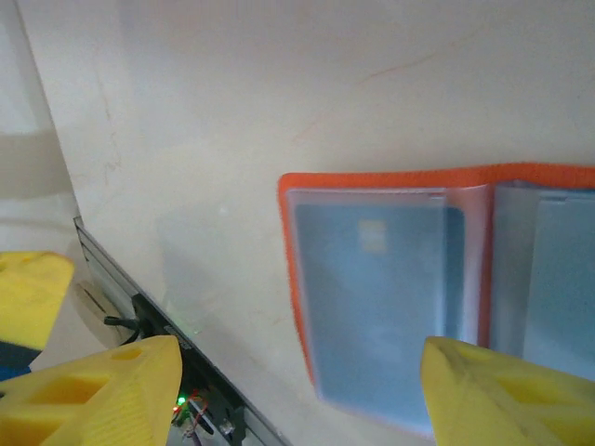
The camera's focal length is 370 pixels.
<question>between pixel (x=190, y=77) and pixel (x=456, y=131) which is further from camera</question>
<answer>Pixel (x=190, y=77).</answer>
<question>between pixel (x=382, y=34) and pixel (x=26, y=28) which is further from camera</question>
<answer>Pixel (x=26, y=28).</answer>
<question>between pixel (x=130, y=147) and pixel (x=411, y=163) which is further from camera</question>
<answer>Pixel (x=130, y=147).</answer>
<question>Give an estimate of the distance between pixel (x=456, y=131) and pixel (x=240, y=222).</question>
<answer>About 132 millimeters.</answer>
